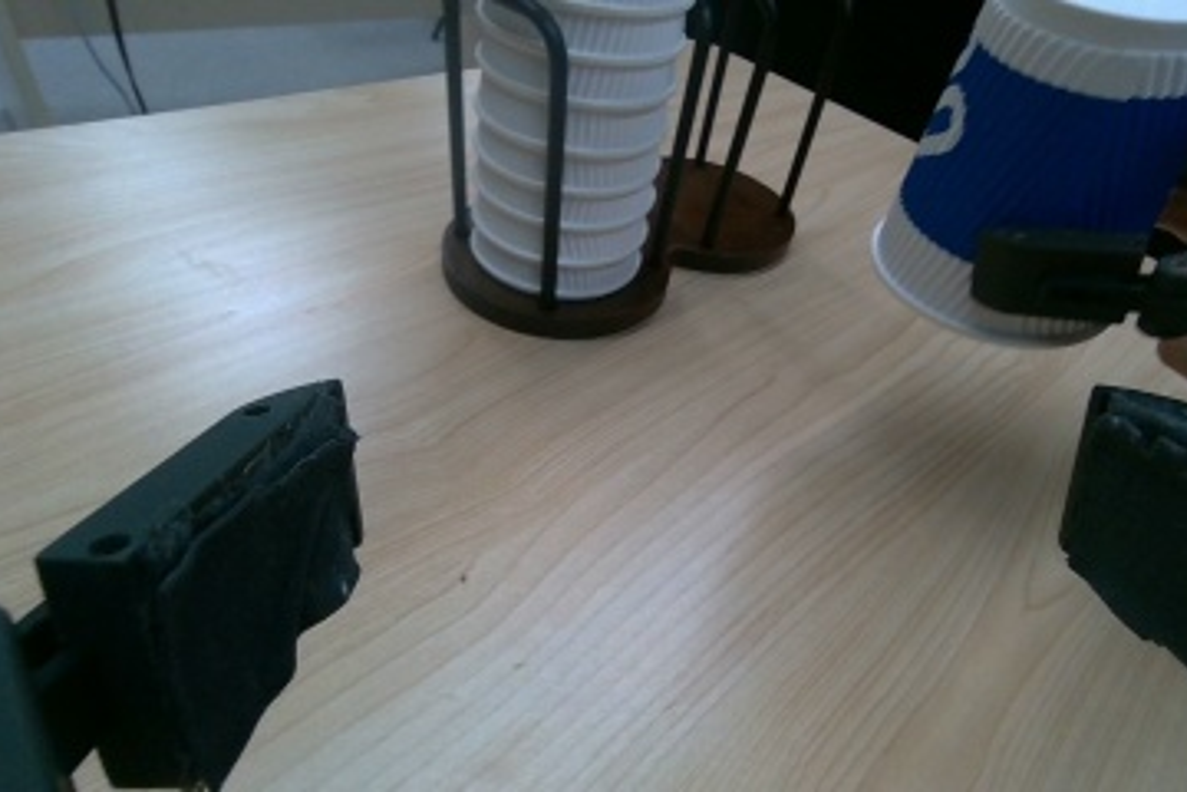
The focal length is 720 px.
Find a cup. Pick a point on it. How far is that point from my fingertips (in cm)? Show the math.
Where the fingertips would meet: pixel (700, 409), depth: about 11.2 cm
Cup: pixel (1076, 107), depth: about 17.6 cm
Ahead = object depth - fingertip depth = 17.6 - 11.2 = 6.4 cm
Right of the fingertips: about 9.9 cm
Down from the fingertips: about -7.4 cm
Distance = sqrt(ahead^2 + right^2 + down^2) = sqrt(6.4^2 + 9.9^2 + (-7.4)^2) = 13.9 cm
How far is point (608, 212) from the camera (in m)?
0.287
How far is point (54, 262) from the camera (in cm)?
29.0
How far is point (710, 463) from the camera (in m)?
0.269
